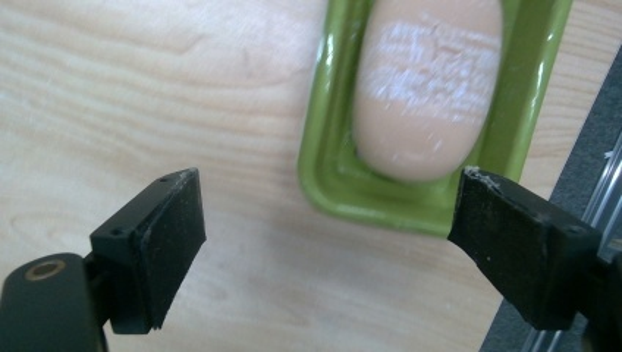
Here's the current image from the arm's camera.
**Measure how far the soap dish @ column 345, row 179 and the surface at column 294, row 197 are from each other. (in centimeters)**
Approximately 3.6 cm.

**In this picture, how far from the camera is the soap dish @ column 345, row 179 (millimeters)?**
Depth: 148 mm.

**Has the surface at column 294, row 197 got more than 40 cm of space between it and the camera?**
no

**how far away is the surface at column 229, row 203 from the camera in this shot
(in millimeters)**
I'd estimate 173 mm.

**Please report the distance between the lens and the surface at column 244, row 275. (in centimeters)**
It's 17.9 cm away.

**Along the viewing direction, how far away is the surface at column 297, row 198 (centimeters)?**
I'd say 17.1 cm.

